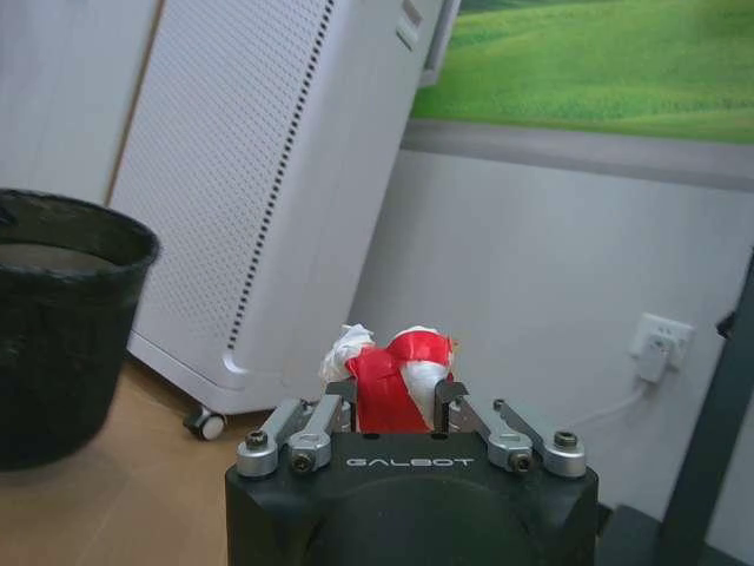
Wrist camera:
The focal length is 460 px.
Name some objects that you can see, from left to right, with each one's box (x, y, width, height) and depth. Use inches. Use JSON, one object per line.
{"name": "white air purifier", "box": [111, 0, 347, 437], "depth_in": 31.1}
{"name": "green landscape picture", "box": [412, 0, 342, 143], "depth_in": 34.8}
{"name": "white wall socket", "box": [629, 314, 66, 56], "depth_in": 32.5}
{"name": "white power plug", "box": [636, 334, 39, 49], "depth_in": 32.2}

